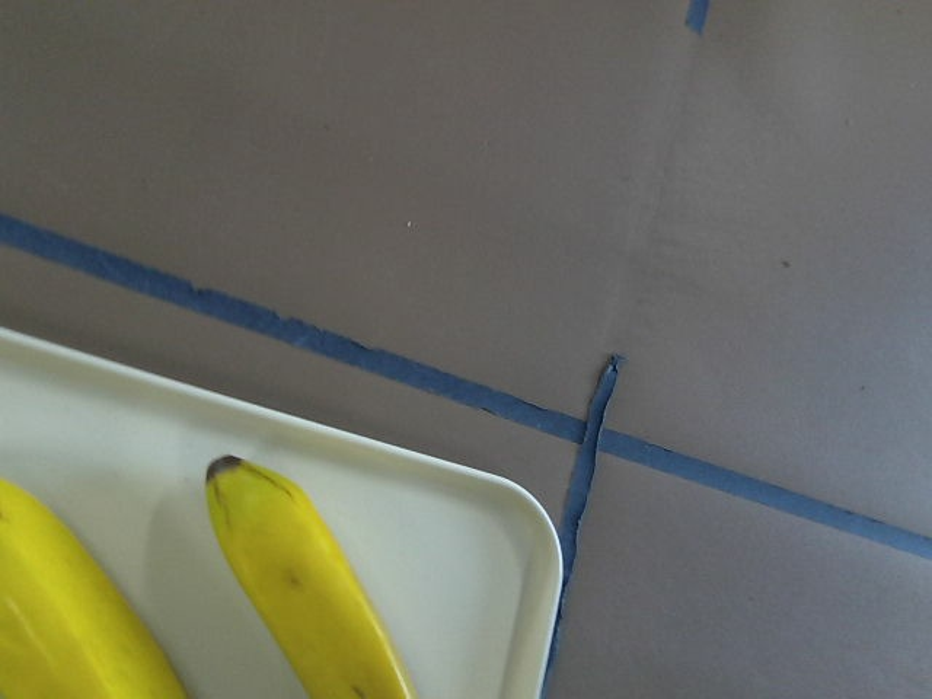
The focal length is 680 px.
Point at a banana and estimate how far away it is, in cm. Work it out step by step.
Position in the image: (286, 559)
Endpoints: (259, 611), (347, 560)
Apparent span = sqrt((347 - 259)**2 + (611 - 560)**2) = 102 px
Physical span ~ 3.1 cm
Depth = focal length * physical span / apparent span = 680 * 3.1 / 102 = 20.7 cm
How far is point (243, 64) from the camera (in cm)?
26.5
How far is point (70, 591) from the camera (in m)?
0.20
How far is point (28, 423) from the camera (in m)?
0.22
